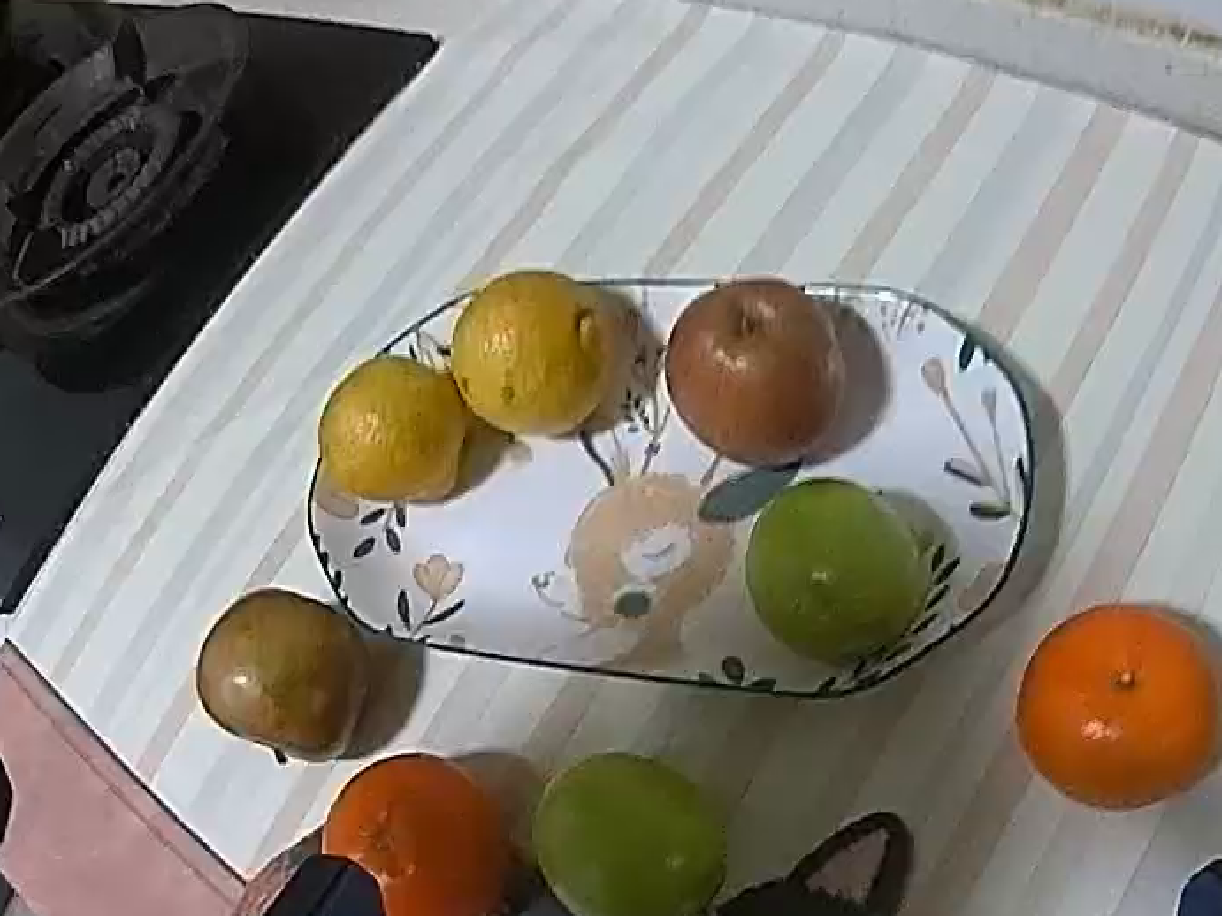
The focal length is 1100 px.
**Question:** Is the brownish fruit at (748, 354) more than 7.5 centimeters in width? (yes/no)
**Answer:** no

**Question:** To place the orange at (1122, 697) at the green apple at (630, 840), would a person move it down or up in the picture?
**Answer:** down

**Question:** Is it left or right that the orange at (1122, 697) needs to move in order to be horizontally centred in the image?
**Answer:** left

